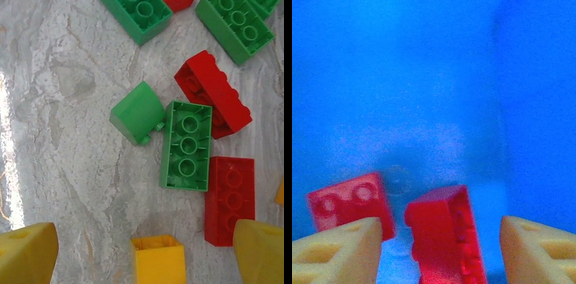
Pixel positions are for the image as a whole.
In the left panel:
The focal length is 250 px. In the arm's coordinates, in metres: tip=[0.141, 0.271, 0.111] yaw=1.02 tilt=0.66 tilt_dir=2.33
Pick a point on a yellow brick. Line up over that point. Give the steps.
Yellow brick: at (159, 262)
Where the gripper would land: (120, 210)
Error right in the image: about 0.021 m
Error up in the image: about -0.030 m
Image right, in the arm's axes = (cos(yaw), sin(yaw)) = (cos(1.02), sin(1.02)) = (0.523, 0.852)
Image up, in the arm's axes = (-sin(yaw), cos(yaw)) = (-0.852, 0.523)
Move = error right * image right + error up * image up = 0.021 * (0.523, 0.852) + (-0.030) * (-0.852, 0.523) = (0.037, 0.002) m
New position = tip + move = (0.141, 0.271) + (0.037, 0.002) = (0.178, 0.273) m
Distance to move = sqrt(0.037^2 + 0.002^2) = 0.037 m
Lined up already (within 0.02 m)? 0.037 >= 0.02, so no
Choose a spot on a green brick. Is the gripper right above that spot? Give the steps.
Green brick: at (185, 146)
Where the gripper would land: (120, 210)
Error right in the image: about 0.047 m
Error up in the image: about 0.048 m
Image right, in the arm's axes = (cos(yaw), sin(yaw)) = (cos(1.02), sin(1.02)) = (0.523, 0.852)
Image up, in the arm's axes = (-sin(yaw), cos(yaw)) = (-0.852, 0.523)
Move = error right * image right + error up * image up = 0.047 * (0.523, 0.852) + 0.048 * (-0.852, 0.523) = (-0.016, 0.065) m
New position = tip + move = (0.141, 0.271) + (-0.016, 0.065) = (0.125, 0.336) m
Distance to move = sqrt((-0.016)^2 + 0.065^2) = 0.067 m
Lined up (within 0.02 m)? 0.067 >= 0.02, so no
